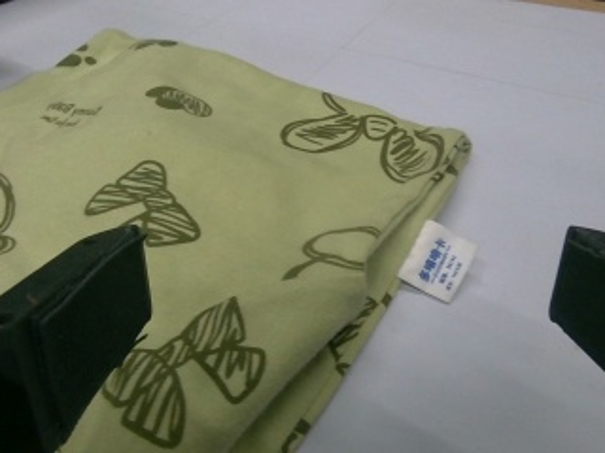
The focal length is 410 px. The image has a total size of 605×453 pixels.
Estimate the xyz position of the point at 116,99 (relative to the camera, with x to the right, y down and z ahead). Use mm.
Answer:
(-90, -62, 201)

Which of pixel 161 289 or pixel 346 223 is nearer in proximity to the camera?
pixel 161 289

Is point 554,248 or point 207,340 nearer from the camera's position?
point 207,340

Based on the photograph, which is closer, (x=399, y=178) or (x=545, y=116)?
(x=399, y=178)

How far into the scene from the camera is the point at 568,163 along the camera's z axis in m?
0.202

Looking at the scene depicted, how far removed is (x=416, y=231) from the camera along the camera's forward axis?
0.165m

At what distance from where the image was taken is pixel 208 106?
201mm

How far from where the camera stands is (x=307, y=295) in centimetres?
12.7

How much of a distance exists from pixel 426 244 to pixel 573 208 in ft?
0.247

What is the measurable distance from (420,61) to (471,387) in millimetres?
228

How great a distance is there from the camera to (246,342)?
0.115 meters

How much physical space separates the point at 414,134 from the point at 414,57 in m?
0.123

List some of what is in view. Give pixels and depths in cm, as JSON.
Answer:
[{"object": "bare white counter", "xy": [577, 142], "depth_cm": 21.3}]

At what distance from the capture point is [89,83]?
0.758ft

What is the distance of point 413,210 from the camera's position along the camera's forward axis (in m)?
0.165

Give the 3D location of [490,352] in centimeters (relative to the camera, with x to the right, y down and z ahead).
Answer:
(6.4, 4.3, 13.6)

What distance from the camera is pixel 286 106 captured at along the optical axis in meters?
0.214

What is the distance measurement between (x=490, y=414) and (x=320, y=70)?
0.228 meters
